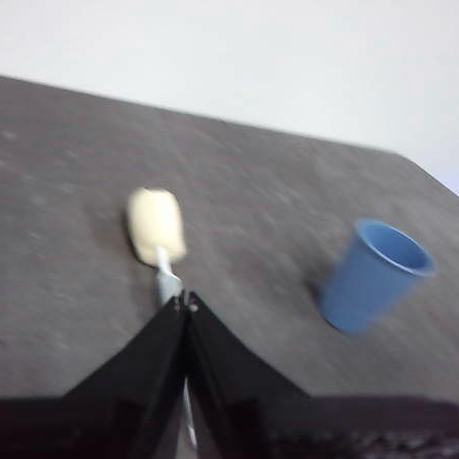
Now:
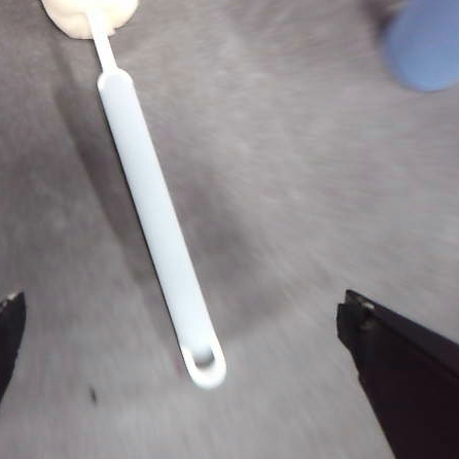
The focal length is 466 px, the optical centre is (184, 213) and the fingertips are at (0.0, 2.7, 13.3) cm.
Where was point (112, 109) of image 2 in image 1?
[166, 292]
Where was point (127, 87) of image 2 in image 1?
[177, 283]
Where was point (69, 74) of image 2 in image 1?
[138, 279]
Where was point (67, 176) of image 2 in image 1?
[130, 324]
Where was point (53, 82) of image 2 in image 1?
[129, 281]
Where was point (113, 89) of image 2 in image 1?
[170, 282]
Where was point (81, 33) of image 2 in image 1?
[151, 260]
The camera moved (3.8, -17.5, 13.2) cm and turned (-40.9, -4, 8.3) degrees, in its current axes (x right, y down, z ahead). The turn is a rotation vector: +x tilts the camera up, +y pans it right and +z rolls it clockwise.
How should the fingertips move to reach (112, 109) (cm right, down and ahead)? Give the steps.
Match in image 1: (166, 292)
Lens distortion: small
With the camera's turn undone = (166, 292) rotated by (40.9, 4, -8.3) degrees = (185, -69)
Parallax in y = -69 - 109 = -178 px
Pixels from centre = -69 - 213 = -282 px
Depth = (focal length * move down - pixels from centre * move ahead) / parallax = (466 * (-17.5) - (-282) * 13.2) / (-178) = (-8155 - (-3722.4)) / (-178) = -4432.6 / (-178) = 24.9 cm
Right of the camera = (x - centre x) * depth / focal length = (112 - 184) * 24.9 / 466 = -3.8 cm
Down from the camera = (y - centre y) * depth / focal length = (109 - 213) * 24.9 / 466 = -5.6 cm
From the fingertips = (right, down, depth) - fingertips = (-3.8, -5.6, 24.9) - (0.0, 2.7, 13.3) = (-3.8, -8.3, 11.6) cm
Would the fingertips close on that exact spot? no
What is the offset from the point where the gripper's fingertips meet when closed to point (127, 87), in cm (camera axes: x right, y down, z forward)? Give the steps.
Match in image 1: (177, 283)
Lens distortion: small
With the camera's turn undone = (177, 283) rotated by (40.9, 4, -8.3) degrees = (197, -84)
Parallax in y = -84 - 87 = -171 px
Pixels from centre = -84 - 213 = -297 px
Depth = (focal length * move down - pixels from centre * move ahead) / parallax = (466 * (-17.5) - (-297) * 13.2) / (-171) = (-8155 - (-3920.4)) / (-171) = -4234.6 / (-171) = 24.8 cm
Right of the camera = (x - centre x) * depth / focal length = (127 - 184) * 24.8 / 466 = -3.0 cm
Down from the camera = (y - centre y) * depth / focal length = (87 - 213) * 24.8 / 466 = -6.7 cm
From the fingertips = (right, down, depth) - fingertips = (-3.0, -6.7, 24.8) - (0.0, 2.7, 13.3) = (-3.0, -9.4, 11.5) cm
Would the fingertips close on that exact spot? no
